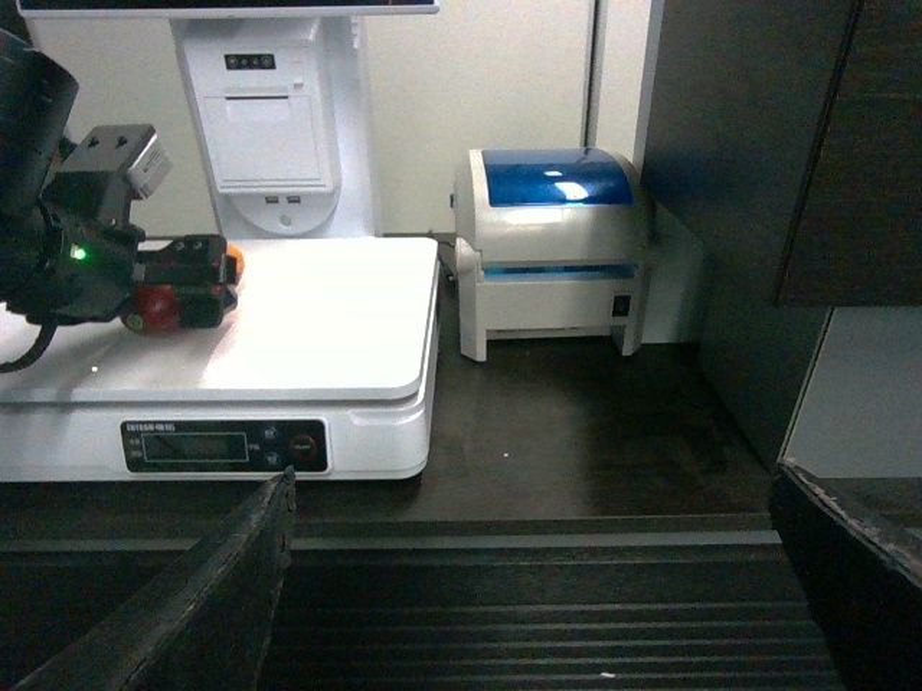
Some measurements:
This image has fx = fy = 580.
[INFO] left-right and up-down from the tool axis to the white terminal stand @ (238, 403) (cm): left by 15.6 and down by 13.4
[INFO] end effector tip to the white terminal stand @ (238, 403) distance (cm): 30.0
